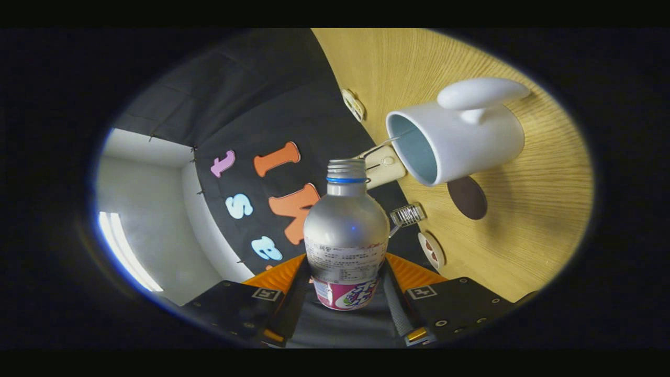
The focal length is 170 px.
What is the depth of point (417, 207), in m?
0.503
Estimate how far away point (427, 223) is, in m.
0.493
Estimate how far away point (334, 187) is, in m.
0.110
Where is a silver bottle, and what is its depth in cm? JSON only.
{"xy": [345, 231], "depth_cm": 9.9}
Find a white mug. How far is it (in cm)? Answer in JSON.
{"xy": [459, 131], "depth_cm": 8.6}
